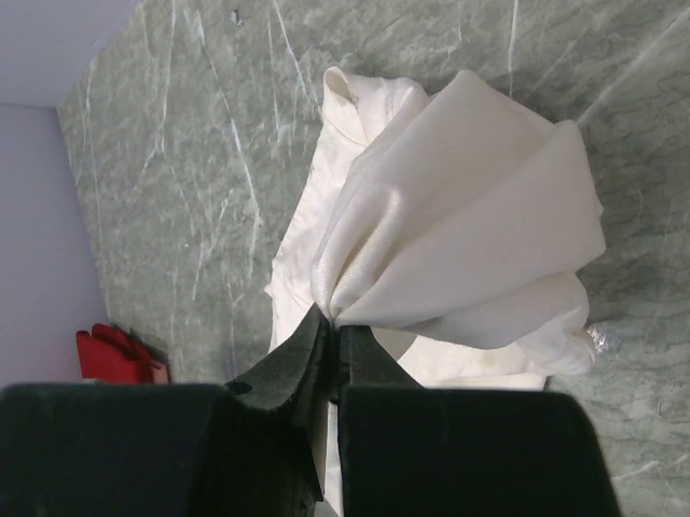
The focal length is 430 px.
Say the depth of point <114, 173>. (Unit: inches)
23.0 in
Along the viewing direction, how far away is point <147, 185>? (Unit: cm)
52.9 cm
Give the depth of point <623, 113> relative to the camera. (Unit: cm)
20.1 cm
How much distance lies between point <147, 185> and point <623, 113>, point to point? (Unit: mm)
509 mm
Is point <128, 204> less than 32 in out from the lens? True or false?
True
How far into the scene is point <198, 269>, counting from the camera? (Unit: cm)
48.6 cm
